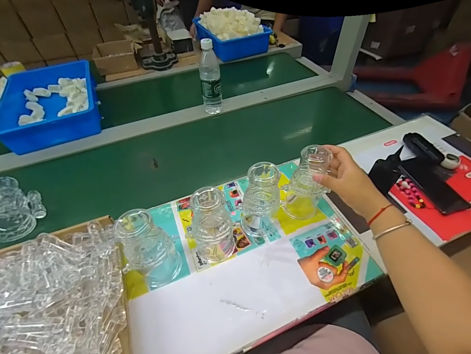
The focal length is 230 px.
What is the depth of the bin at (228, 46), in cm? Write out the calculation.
Edge pixels: (195, 37), (268, 46)
True size: about 37.8 cm
Size in the image = sqrt((268 - 195)^2 + (46 - 37)^2) = 74 px
Depth = focal length * true size / size in the image = 230 * 37.8 / 74 = 117.5 cm
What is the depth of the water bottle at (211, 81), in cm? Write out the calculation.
Edge pixels: (206, 38), (214, 115)
True size: about 24.4 cm
Size in the image = sqrt((214 - 206)^2 + (115 - 38)^2) = 77 px
Depth = focal length * true size / size in the image = 230 * 24.4 / 77 = 72.9 cm
